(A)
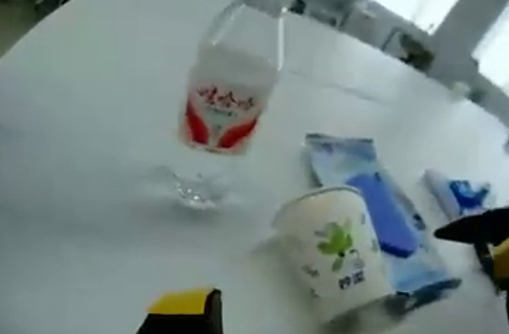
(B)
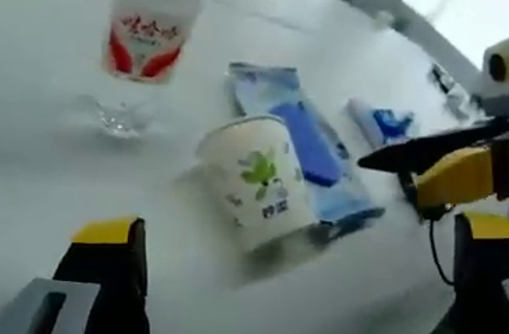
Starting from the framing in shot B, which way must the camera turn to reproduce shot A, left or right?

left

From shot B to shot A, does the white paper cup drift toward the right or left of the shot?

right

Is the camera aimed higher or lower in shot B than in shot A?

lower

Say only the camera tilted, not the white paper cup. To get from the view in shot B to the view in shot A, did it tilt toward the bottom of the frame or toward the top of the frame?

toward the top of the frame

